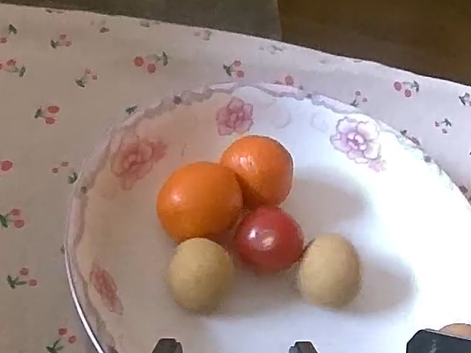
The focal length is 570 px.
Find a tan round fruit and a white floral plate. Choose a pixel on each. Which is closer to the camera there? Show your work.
Tan round fruit: pixel (197, 277), depth ≈ 21.5 cm
White floral plate: pixel (366, 184), depth ≈ 28.6 cm
Compare the depths: 21.5 < 28.6
Answer: tan round fruit
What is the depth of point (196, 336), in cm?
22.2
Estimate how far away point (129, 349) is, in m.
0.194
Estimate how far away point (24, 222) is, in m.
0.239
